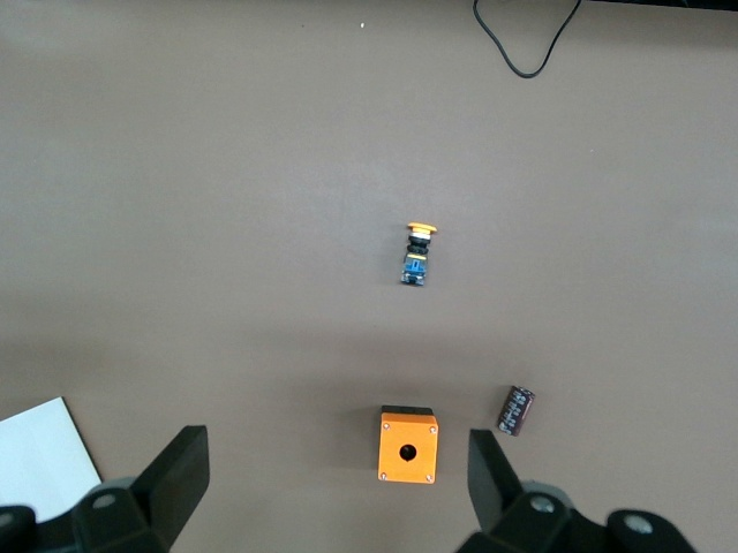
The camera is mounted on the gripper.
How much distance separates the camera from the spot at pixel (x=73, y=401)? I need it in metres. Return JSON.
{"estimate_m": 0.633}
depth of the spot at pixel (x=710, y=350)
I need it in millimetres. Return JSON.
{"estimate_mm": 610}
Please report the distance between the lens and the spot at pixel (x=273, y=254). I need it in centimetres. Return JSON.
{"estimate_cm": 61.5}
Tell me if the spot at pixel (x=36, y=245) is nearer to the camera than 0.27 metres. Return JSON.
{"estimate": false}
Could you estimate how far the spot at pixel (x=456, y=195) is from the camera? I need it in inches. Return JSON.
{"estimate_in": 23.8}
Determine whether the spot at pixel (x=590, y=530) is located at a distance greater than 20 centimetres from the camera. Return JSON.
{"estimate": false}
